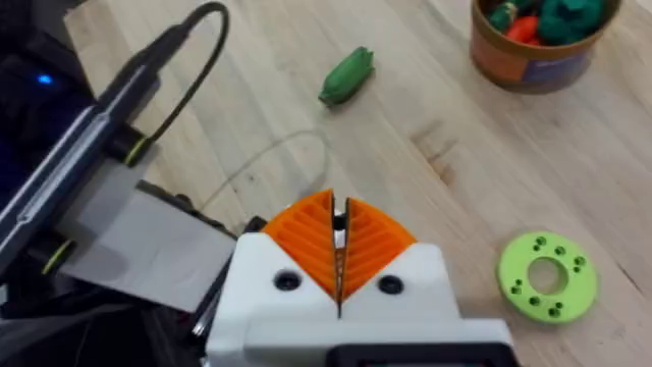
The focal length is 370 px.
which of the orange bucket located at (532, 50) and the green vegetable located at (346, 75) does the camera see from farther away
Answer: green vegetable
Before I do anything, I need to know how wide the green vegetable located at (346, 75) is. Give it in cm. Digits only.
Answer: 4
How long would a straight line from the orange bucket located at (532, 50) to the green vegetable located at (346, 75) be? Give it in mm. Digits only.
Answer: 209
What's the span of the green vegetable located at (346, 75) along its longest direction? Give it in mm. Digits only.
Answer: 91
